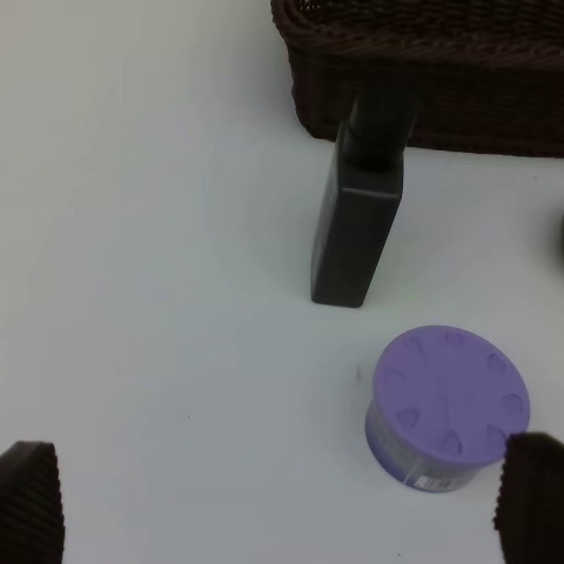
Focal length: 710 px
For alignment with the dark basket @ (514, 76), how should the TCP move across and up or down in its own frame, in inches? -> right: 6.3, up: 0.7
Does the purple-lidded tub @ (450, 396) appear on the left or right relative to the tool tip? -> right
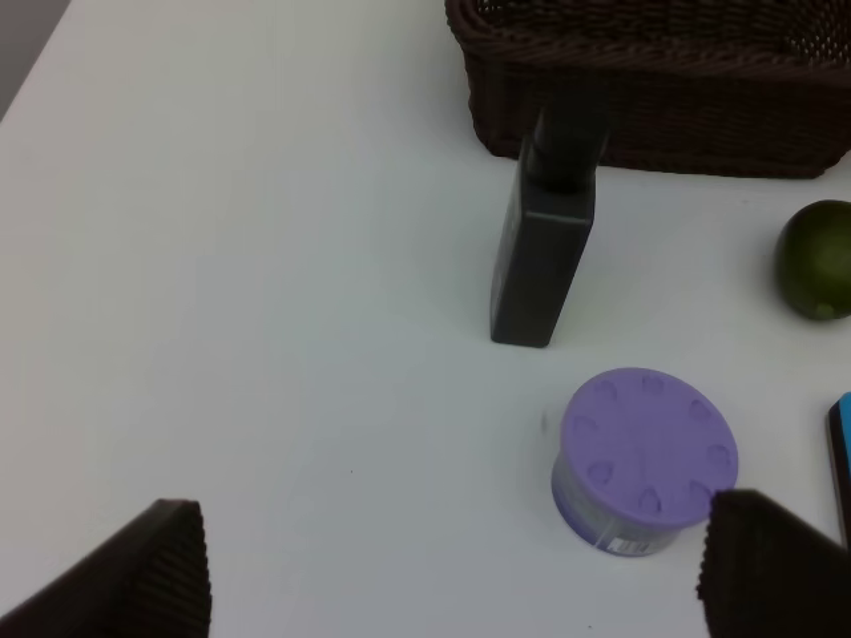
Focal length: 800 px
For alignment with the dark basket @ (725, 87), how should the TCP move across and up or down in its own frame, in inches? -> right: 6.4, up: 0.7
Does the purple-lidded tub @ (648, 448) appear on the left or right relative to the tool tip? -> right
